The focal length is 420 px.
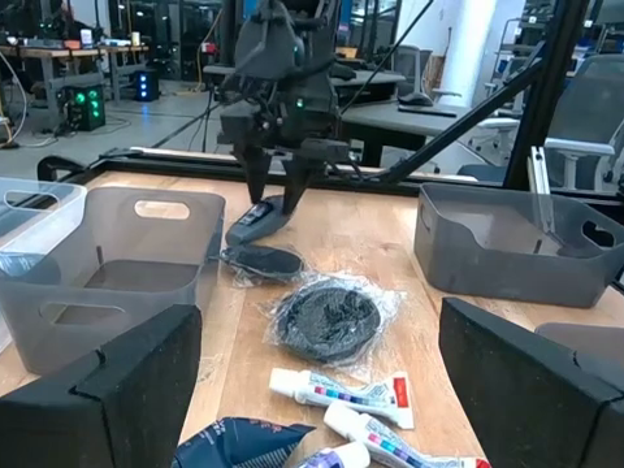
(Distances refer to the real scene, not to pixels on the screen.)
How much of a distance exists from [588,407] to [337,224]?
22.17 inches

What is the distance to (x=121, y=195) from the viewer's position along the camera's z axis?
42.8 centimetres

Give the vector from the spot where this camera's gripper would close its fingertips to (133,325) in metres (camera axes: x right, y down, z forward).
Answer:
(-0.123, 0.042, 0.166)

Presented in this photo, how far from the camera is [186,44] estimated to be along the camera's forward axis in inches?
175.79

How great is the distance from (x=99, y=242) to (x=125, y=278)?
1.93 inches

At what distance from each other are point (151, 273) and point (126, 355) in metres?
0.40

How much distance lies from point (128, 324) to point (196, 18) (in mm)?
4871

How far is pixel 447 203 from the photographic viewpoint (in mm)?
550

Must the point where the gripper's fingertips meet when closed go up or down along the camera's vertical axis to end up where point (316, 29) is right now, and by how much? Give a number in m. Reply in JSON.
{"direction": "up", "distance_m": 0.245}

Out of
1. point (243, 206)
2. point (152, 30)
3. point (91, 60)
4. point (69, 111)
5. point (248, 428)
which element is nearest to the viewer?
point (248, 428)

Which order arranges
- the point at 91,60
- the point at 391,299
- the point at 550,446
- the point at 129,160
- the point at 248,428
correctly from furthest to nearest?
the point at 91,60
the point at 129,160
the point at 391,299
the point at 248,428
the point at 550,446

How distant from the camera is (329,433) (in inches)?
11.17

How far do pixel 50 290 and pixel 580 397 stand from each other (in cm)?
29.5

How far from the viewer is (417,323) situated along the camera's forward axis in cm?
41.7

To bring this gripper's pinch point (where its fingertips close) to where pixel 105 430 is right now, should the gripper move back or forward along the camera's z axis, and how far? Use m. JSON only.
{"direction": "back", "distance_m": 0.052}

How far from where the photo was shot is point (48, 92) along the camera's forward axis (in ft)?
10.85

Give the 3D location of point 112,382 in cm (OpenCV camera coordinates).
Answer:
(-3.0, 2.3, 6.1)

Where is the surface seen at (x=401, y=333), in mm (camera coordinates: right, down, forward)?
(82, 93, 399)

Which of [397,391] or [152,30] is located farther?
[152,30]

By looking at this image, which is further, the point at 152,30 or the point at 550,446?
the point at 152,30

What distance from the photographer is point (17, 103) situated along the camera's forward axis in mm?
3499

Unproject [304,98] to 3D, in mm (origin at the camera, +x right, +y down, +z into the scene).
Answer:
(-9, -152, 473)

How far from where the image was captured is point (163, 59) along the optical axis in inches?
175.69

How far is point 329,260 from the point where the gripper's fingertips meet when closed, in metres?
0.41

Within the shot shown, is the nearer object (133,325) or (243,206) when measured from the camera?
(133,325)

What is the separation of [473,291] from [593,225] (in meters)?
0.17

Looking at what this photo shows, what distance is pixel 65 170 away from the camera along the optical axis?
66.7cm
